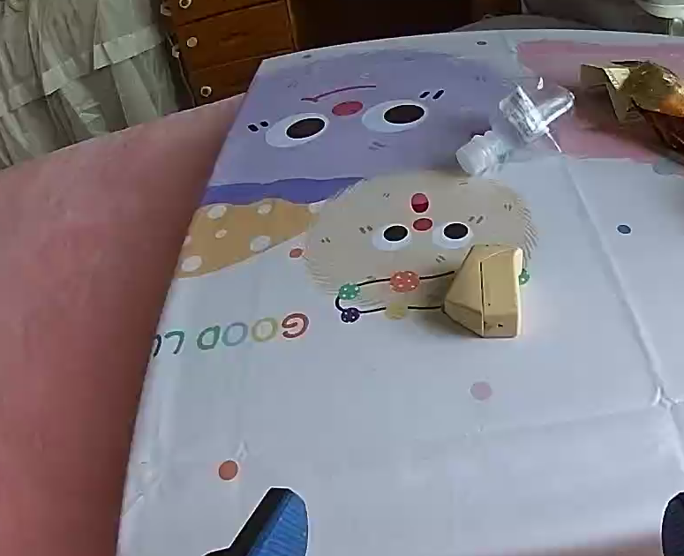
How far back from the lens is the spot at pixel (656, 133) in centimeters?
approx. 46.7 cm
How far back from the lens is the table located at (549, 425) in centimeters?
approx. 28.4 cm
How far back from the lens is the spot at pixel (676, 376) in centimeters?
approx. 28.4 cm
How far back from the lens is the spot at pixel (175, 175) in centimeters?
approx. 84.4 cm
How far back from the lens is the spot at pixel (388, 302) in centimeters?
approx. 37.7 cm
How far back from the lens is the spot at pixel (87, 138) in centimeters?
approx. 161.3 cm
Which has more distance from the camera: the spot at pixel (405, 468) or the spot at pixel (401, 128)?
the spot at pixel (401, 128)
